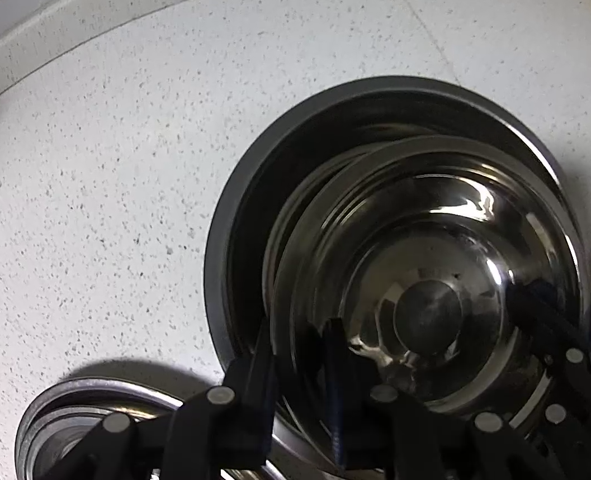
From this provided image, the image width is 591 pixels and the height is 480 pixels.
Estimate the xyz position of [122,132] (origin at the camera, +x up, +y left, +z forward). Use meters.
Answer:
(0.072, 0.117, 0.204)

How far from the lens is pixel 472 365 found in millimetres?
132

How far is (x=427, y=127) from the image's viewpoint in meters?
0.149

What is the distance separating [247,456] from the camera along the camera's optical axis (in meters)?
0.068

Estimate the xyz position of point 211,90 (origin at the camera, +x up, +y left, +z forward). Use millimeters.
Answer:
(98, 55, 208)

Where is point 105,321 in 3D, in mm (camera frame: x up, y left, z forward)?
(-47, 111, 177)

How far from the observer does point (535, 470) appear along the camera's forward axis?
1.84 inches

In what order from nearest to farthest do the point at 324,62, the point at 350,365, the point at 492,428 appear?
the point at 492,428 < the point at 350,365 < the point at 324,62

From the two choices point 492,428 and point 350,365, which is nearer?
point 492,428

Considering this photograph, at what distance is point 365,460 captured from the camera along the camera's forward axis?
6.8 centimetres

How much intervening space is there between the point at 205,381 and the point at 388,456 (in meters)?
0.127

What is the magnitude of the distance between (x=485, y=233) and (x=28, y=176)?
0.294 meters

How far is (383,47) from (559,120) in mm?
150

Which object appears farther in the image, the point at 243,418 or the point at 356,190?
the point at 356,190

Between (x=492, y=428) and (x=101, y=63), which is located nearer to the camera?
(x=492, y=428)

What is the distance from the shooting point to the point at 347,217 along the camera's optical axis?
0.121m

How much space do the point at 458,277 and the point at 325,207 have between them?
7.1cm

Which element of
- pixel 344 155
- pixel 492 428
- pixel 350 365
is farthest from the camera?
pixel 344 155

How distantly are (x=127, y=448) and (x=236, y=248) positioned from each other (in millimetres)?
84

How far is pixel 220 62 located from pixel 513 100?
21.4 cm

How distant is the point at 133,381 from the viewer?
16.2cm

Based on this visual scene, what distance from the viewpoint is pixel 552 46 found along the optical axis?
0.714 feet

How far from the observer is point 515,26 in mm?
222
